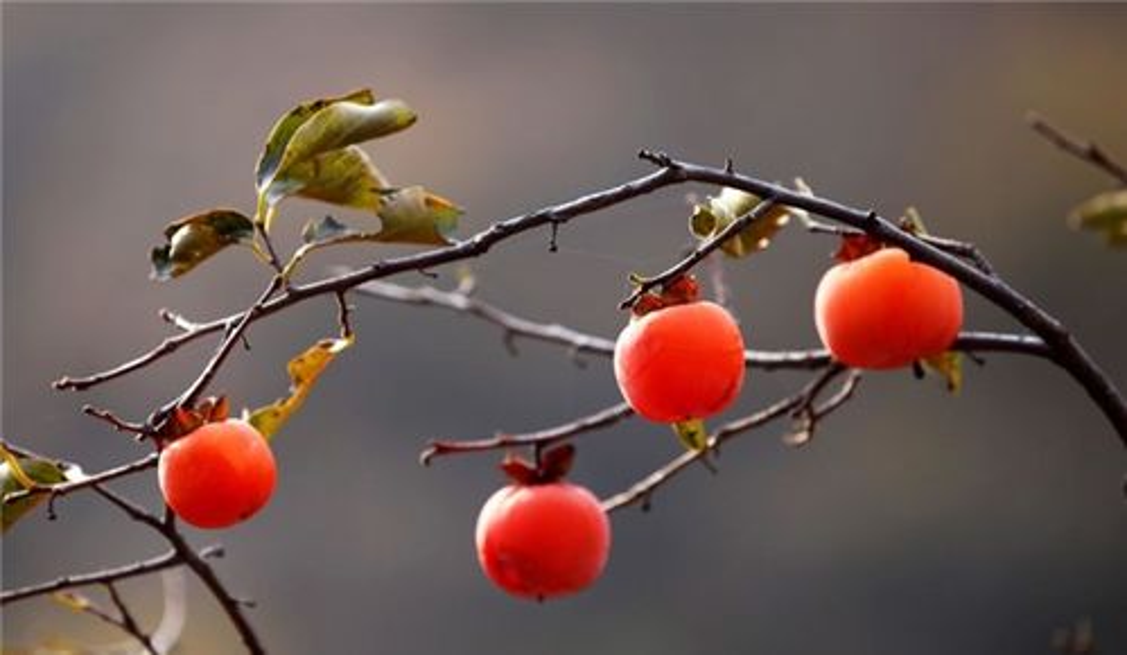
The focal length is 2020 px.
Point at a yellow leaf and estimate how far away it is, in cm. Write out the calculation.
Position in the image: (335, 179)
Edges: (272, 184), (387, 181)
Apparent size = √((387 − 272)² + (184 − 181)²) = 115 px
Physical size ≈ 4.1 cm
Depth = focal length × physical size / apparent size = 2020 × 4.1 / 115 = 72.0 cm
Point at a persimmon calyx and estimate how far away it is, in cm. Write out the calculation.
Position in the image: (543, 468)
Edges: (504, 473), (574, 459)
Apparent size = √((574 − 504)² + (473 − 459)²) = 71 px
Physical size ≈ 2.8 cm
Depth = focal length × physical size / apparent size = 2020 × 2.8 / 71 = 79.7 cm
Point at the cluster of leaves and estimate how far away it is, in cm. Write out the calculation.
Position in the image: (319, 177)
Edges: (152, 254), (414, 123)
Apparent size = √((414 − 152)² + (254 − 123)²) = 293 px
Physical size ≈ 10.3 cm
Depth = focal length × physical size / apparent size = 2020 × 10.3 / 293 = 71.0 cm
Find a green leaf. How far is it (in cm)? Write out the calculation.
Position in the image: (319, 143)
Edges: (258, 190), (403, 102)
Apparent size = √((403 − 258)² + (190 − 102)²) = 170 px
Physical size ≈ 5.9 cm
Depth = focal length × physical size / apparent size = 2020 × 5.9 / 170 = 70.1 cm
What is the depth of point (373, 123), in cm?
69.7
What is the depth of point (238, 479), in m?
0.712
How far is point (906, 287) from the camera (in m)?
0.699
